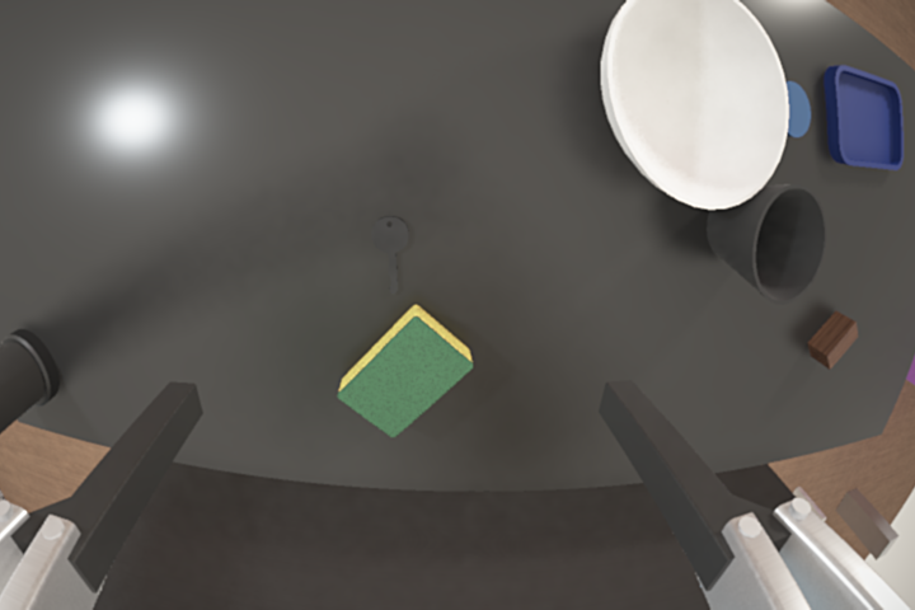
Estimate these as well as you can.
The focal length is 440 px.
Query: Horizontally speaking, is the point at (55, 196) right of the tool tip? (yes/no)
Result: No.
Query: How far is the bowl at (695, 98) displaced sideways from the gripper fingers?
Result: Right by 23.2 cm.
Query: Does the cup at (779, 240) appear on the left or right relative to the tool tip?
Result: Right.
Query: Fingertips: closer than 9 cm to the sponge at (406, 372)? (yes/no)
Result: No.
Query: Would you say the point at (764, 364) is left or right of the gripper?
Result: Right.
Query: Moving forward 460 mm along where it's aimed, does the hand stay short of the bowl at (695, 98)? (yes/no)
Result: No.
